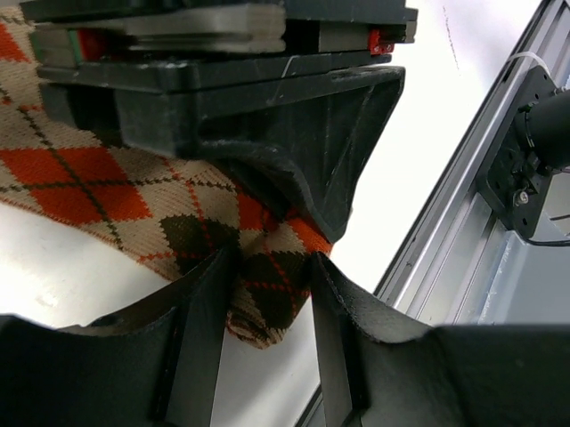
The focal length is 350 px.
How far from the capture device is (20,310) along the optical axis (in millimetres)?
126

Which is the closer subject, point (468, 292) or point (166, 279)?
point (166, 279)

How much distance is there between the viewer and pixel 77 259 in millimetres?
138

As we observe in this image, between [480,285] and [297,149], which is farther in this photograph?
[480,285]

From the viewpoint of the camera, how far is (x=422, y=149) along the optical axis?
10.16 inches

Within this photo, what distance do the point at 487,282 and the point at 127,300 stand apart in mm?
240

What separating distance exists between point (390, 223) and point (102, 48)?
0.625 ft

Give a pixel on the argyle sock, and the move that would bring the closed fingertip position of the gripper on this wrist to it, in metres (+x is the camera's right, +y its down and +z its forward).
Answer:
(98, 182), offset (-0.072, -0.032, -0.003)

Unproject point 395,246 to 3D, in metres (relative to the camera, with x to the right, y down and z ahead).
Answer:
(0.072, 0.020, 0.222)

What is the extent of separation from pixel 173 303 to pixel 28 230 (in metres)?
0.085

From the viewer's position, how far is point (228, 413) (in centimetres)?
15.3

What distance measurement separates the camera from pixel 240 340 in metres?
0.157

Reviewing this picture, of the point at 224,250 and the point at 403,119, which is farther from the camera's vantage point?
the point at 403,119

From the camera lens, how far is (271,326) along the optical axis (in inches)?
5.69

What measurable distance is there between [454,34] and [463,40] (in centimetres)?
1.3

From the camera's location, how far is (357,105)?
0.411 ft

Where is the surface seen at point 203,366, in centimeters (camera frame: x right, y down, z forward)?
(-2.3, 4.4, 10.1)

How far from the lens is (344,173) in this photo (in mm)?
147
